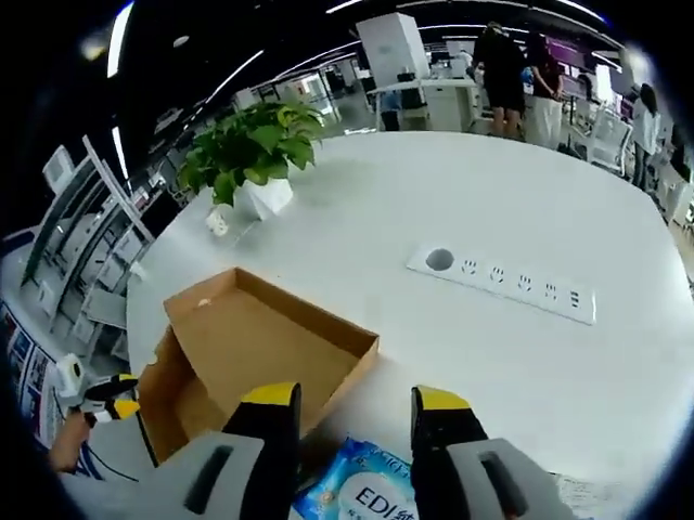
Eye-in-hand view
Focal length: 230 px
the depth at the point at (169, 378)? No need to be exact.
Estimated at 0.28 meters.
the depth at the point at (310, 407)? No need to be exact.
Estimated at 0.19 meters.
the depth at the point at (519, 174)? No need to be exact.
Estimated at 0.39 meters.
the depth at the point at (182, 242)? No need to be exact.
Estimated at 0.75 meters.
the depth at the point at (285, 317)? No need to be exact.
Estimated at 0.31 meters.
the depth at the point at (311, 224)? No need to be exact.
Estimated at 0.47 meters.
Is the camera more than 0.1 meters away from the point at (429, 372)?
yep
